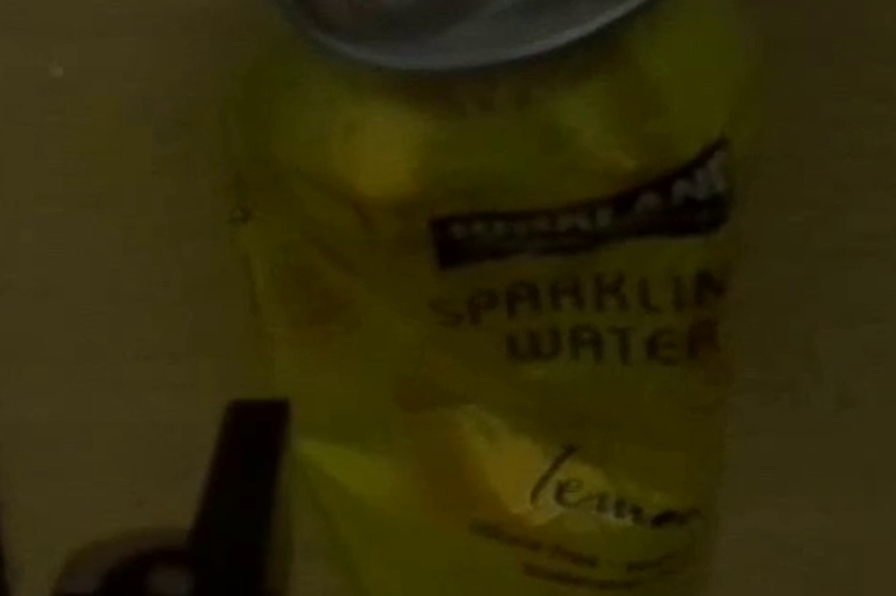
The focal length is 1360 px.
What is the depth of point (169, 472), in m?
0.276
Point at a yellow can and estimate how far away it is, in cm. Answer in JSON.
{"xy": [493, 273], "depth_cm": 17.0}
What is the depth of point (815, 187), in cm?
22.7
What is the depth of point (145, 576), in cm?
11.4
